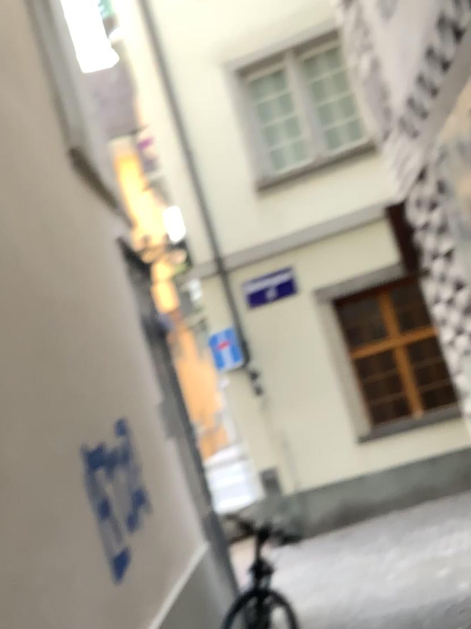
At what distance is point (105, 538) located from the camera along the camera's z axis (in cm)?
402

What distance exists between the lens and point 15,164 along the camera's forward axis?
4.50 meters

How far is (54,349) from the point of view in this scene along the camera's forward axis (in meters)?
4.02

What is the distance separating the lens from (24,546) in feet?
8.91
